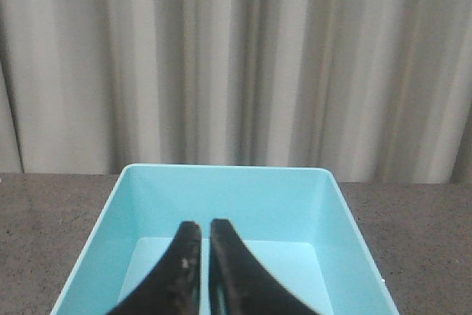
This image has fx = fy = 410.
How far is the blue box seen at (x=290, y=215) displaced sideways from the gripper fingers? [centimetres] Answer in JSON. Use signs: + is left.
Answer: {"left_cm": -10.9}
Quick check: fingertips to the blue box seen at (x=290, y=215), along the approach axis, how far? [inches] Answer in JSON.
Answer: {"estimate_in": 13.5}
